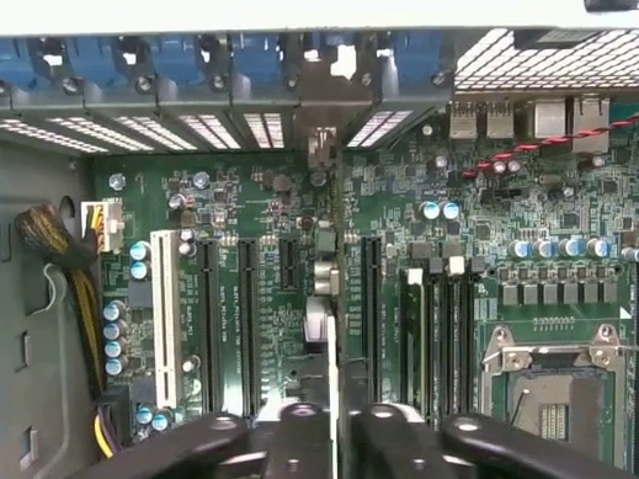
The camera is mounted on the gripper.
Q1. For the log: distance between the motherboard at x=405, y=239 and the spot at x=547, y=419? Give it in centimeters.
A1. 12.0

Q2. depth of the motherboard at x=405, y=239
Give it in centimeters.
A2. 24.7

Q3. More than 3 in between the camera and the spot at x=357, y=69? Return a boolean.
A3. true

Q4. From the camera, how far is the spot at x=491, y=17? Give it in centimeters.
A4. 9.4

